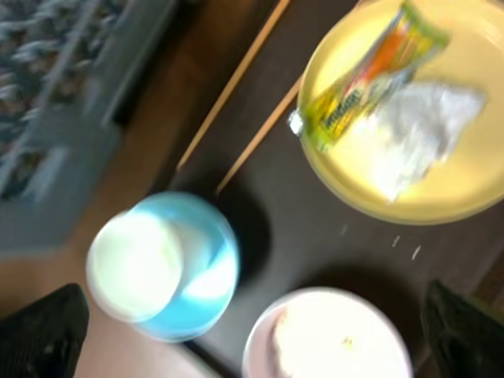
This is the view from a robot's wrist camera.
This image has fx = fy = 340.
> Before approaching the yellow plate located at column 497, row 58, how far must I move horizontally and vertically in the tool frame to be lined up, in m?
0.190 m right and 0.054 m up
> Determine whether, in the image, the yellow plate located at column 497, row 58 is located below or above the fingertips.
Above
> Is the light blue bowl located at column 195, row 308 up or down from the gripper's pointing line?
Down
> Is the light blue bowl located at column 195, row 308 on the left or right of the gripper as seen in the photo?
Left
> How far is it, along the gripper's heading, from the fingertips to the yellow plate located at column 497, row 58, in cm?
~20.6 cm
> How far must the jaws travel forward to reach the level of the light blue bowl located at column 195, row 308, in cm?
~16.7 cm
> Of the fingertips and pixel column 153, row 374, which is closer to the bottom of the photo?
Pixel column 153, row 374
